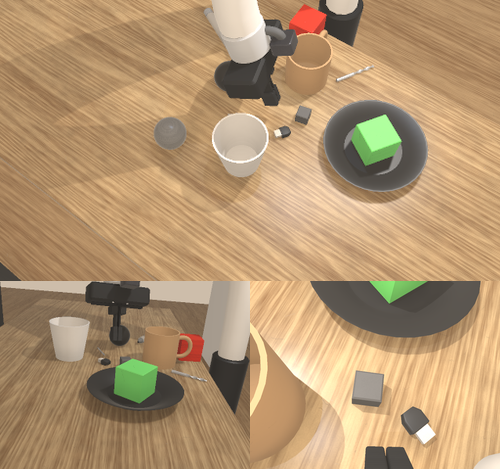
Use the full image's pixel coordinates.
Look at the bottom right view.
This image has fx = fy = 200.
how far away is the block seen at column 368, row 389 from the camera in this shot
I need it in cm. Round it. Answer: About 15 cm.
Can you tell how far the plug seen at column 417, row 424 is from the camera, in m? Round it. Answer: The depth is 0.16 m.
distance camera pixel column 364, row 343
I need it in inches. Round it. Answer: 7 in from the camera.
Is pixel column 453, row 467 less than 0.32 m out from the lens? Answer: yes
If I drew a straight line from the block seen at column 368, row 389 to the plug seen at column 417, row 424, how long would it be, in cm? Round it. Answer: 5 cm
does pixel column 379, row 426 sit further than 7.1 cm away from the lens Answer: yes
